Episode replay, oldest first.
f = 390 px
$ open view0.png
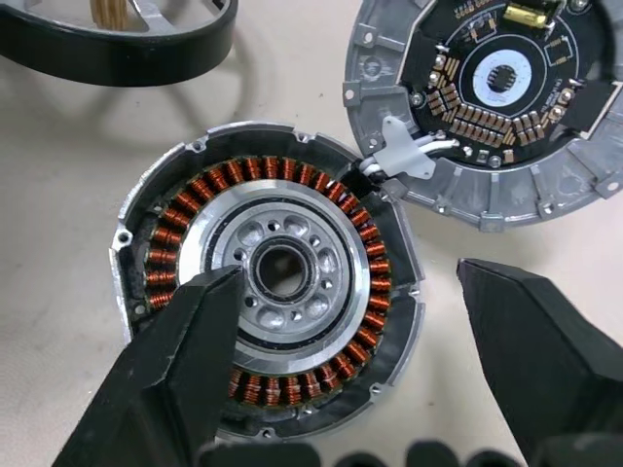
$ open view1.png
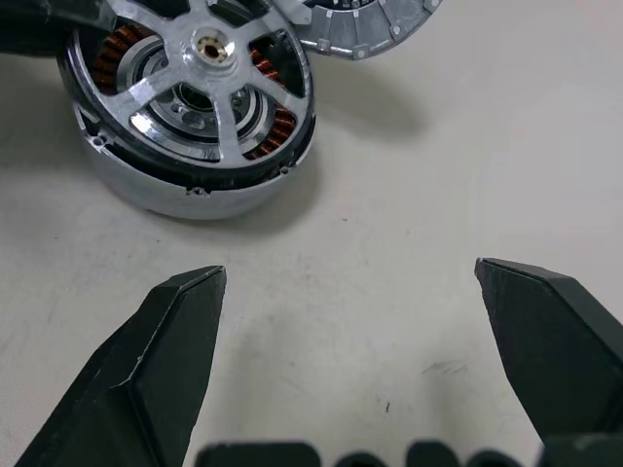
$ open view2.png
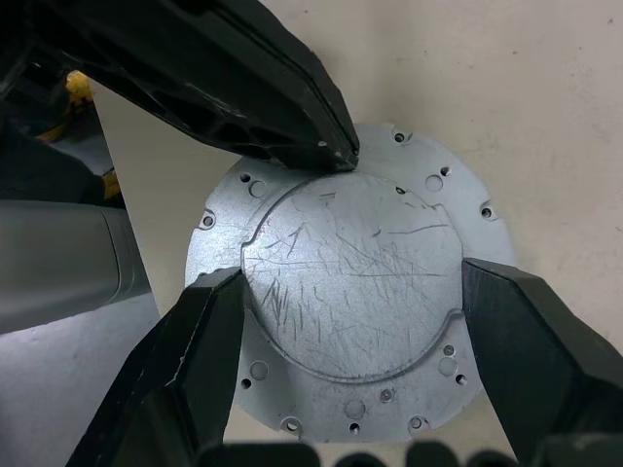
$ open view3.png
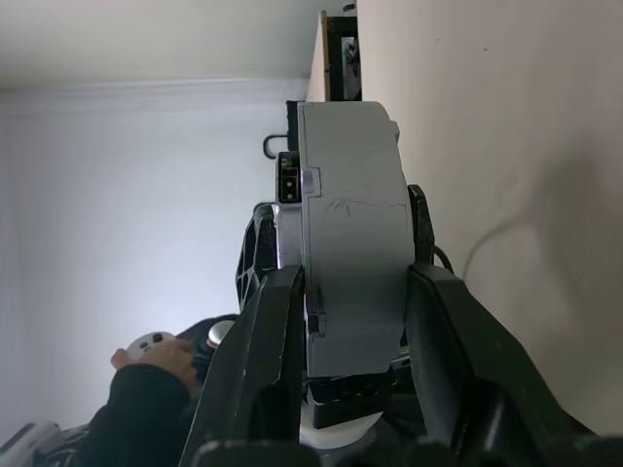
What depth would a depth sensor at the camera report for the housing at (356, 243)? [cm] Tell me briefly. The depth of the housing at (356, 243) is 9.1 centimetres.
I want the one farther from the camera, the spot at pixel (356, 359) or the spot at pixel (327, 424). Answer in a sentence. Of the spot at pixel (356, 359) and the spot at pixel (327, 424), the one sitting further away is the spot at pixel (327, 424).
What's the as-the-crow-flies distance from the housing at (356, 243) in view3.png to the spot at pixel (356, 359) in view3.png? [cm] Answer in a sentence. Measured in 3D, the distance from the housing at (356, 243) in view3.png to the spot at pixel (356, 359) in view3.png is 3.5 centimetres.
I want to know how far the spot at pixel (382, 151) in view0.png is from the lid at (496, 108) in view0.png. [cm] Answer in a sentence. The 3D distance between the spot at pixel (382, 151) in view0.png and the lid at (496, 108) in view0.png comes to 3.6 centimetres.
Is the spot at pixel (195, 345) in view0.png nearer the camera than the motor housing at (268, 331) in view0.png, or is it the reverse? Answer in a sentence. Between the spot at pixel (195, 345) in view0.png and the motor housing at (268, 331) in view0.png, the lens is nearest to the spot at pixel (195, 345) in view0.png.
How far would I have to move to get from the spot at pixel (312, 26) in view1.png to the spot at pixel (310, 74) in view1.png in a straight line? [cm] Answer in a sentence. The distance from the spot at pixel (312, 26) in view1.png to the spot at pixel (310, 74) in view1.png is 2.0 centimetres.
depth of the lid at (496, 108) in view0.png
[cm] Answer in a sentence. The distance from the camera to the lid at (496, 108) in view0.png is 11.4 centimetres.
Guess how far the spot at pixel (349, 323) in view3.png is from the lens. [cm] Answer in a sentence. Seen from the camera, the spot at pixel (349, 323) in view3.png lies at a depth of 9.6 centimetres.
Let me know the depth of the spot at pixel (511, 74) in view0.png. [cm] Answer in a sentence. The distance between the lens and the spot at pixel (511, 74) in view0.png is 10.9 centimetres.
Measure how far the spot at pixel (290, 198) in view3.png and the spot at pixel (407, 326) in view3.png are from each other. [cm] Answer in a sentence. As the crow flies, the spot at pixel (290, 198) in view3.png to the spot at pixel (407, 326) in view3.png is 4.5 centimetres.
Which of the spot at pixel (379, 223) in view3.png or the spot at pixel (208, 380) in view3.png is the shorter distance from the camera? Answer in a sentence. In the comparison between the spot at pixel (379, 223) in view3.png and the spot at pixel (208, 380) in view3.png, the closer to the camera is the spot at pixel (208, 380) in view3.png.
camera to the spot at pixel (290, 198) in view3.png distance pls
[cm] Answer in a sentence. The spot at pixel (290, 198) in view3.png has a depth from the camera of 10.5 centimetres.
